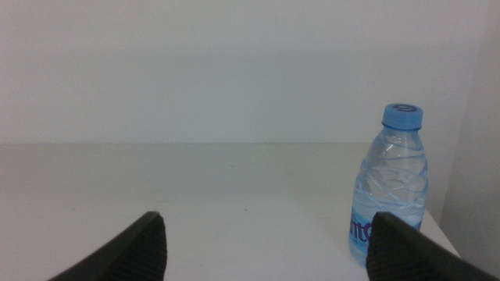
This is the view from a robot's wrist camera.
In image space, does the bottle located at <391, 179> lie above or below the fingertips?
above

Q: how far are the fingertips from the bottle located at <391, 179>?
22.9 centimetres

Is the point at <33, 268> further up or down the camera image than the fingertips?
down

